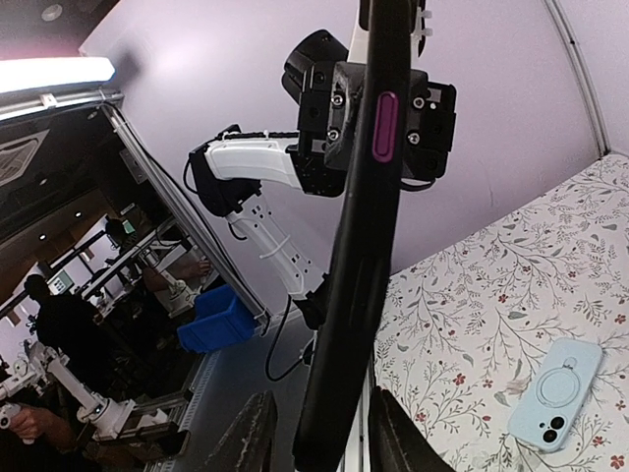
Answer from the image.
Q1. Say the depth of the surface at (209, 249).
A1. 32.1 in

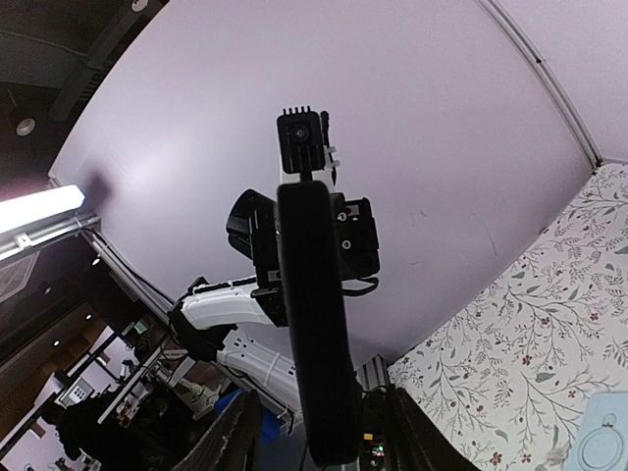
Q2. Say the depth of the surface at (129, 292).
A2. 33.1 in

